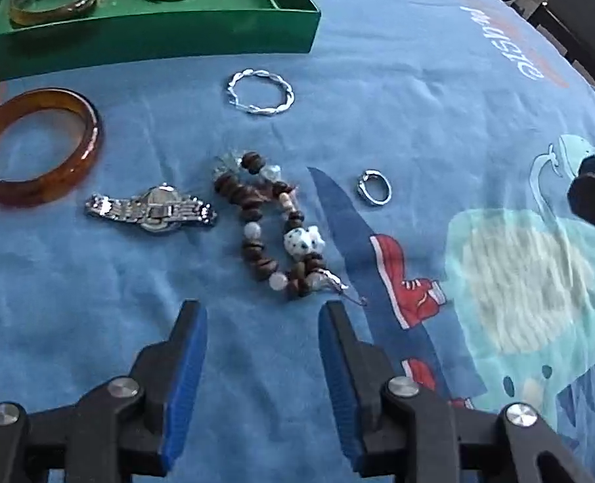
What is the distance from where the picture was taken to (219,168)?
0.638 ft

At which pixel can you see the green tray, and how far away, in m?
[111, 52], 0.207 m

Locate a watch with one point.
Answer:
(152, 210)

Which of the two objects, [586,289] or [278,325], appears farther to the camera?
[586,289]

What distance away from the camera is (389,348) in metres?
0.174

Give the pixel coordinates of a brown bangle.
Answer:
[52, 0]

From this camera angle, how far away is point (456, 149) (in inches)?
9.82

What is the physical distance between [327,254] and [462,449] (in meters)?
0.123

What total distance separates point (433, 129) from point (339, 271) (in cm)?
13.4

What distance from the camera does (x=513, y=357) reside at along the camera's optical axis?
190 millimetres

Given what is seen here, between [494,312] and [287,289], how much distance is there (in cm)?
11.7

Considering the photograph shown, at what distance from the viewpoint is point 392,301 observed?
18.6 centimetres

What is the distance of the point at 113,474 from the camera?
0.055 meters

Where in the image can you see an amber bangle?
(37, 147)

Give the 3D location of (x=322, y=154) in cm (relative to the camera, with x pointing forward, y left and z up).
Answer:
(21.6, -1.4, 4.7)

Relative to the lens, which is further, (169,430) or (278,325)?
(278,325)

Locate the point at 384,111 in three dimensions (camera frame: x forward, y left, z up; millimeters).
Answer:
(249, -58, 83)

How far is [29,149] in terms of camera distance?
6.83 inches

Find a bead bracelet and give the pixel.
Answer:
[276, 231]

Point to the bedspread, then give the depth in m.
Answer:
(400, 77), 0.278 m

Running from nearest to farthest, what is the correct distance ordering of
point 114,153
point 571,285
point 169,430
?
point 169,430 → point 114,153 → point 571,285

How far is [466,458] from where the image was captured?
0.238ft

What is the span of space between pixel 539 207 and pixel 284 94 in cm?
19.1
